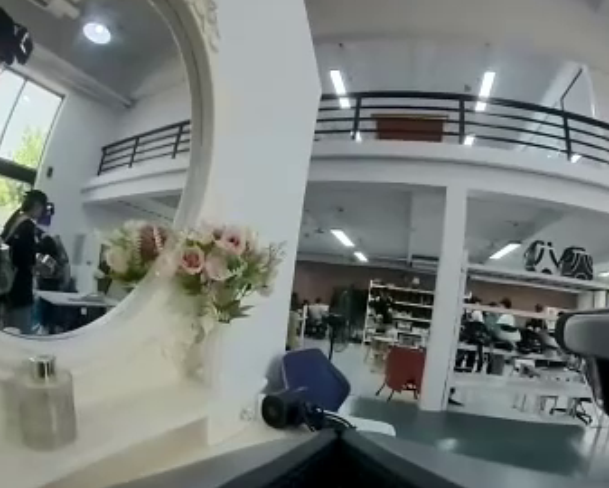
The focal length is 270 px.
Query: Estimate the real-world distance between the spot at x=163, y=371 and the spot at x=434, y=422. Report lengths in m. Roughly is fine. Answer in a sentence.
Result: distance from the spot at x=163, y=371 to the spot at x=434, y=422 is roughly 2.7 m
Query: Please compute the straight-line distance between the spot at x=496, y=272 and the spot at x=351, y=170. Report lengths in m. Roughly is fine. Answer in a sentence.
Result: The vector from the spot at x=496, y=272 to the spot at x=351, y=170 has a length of 2.0 m.
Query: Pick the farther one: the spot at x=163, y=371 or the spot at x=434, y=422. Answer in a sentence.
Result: Of the spot at x=163, y=371 and the spot at x=434, y=422, the more distant from the viewpoint is the spot at x=434, y=422.
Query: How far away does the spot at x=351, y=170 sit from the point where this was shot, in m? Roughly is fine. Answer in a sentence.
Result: In camera coordinates, the spot at x=351, y=170 has a depth of 3.1 m.
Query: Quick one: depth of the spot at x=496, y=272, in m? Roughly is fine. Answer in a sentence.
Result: As far as I can tell, the spot at x=496, y=272 is 2.6 m from the camera.
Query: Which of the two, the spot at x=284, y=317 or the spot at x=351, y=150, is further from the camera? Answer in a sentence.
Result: For the spot at x=284, y=317 versus the spot at x=351, y=150, the deeper object is the spot at x=351, y=150.
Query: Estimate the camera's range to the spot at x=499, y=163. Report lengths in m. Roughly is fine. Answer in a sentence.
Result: In this image, the depth of the spot at x=499, y=163 is roughly 2.5 m.
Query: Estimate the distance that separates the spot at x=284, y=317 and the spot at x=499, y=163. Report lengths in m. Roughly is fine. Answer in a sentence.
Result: The distance separating the spot at x=284, y=317 and the spot at x=499, y=163 is roughly 2.9 m.
